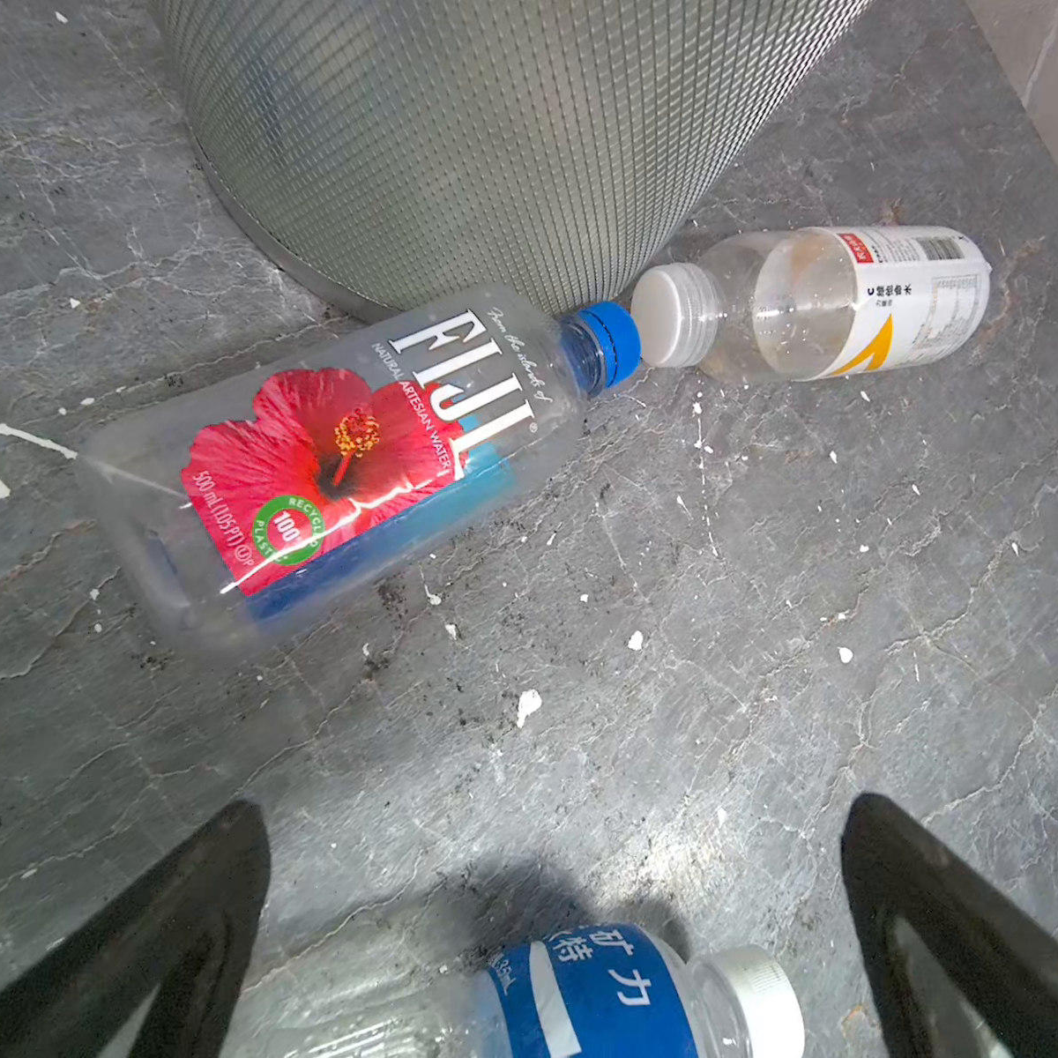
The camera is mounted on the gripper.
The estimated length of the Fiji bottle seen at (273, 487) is 0.175 m.
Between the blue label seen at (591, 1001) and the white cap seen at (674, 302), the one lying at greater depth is the white cap.
